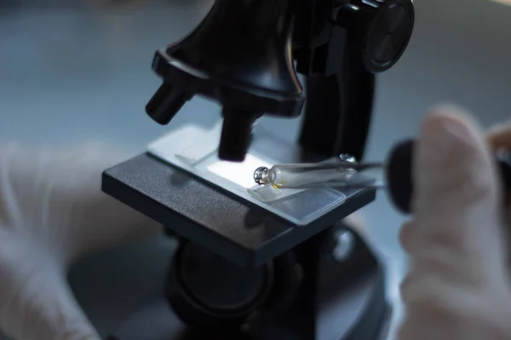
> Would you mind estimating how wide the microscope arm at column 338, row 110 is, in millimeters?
About 29 mm across.
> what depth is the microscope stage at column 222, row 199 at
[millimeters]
Roughly 430 mm.
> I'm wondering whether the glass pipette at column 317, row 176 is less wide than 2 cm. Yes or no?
yes
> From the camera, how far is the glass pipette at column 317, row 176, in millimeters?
It's 438 mm away.
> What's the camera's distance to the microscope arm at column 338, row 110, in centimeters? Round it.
Around 46 cm.
